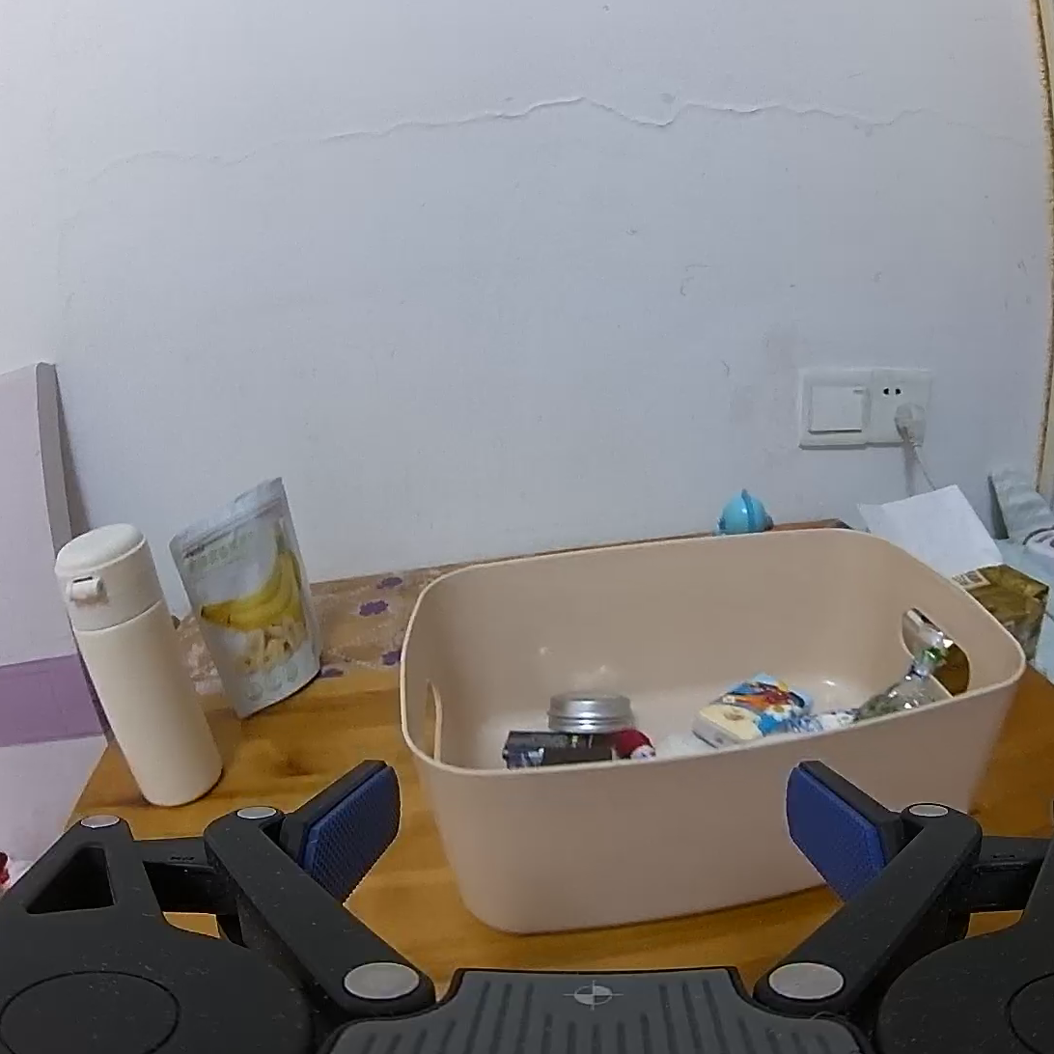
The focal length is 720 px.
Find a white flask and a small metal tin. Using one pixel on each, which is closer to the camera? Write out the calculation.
White flask: pixel (105, 570), depth: about 33.3 cm
Small metal tin: pixel (577, 709), depth: about 42.2 cm
Depths: 33.3 < 42.2
Closer to the camera: white flask
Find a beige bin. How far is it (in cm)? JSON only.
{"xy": [657, 623], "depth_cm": 45.7}
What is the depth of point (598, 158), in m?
0.593
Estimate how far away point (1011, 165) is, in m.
0.653
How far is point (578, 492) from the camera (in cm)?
73.4
